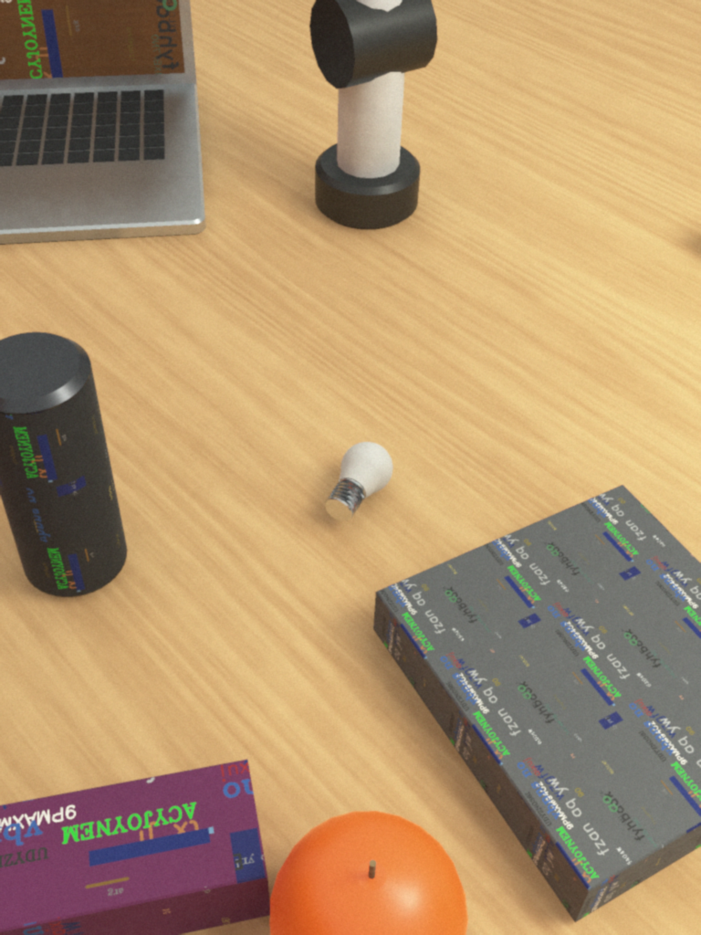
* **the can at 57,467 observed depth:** 47.4 cm
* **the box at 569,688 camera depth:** 47.5 cm
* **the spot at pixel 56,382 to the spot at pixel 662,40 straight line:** 78.8 cm
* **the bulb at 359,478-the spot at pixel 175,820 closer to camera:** the spot at pixel 175,820
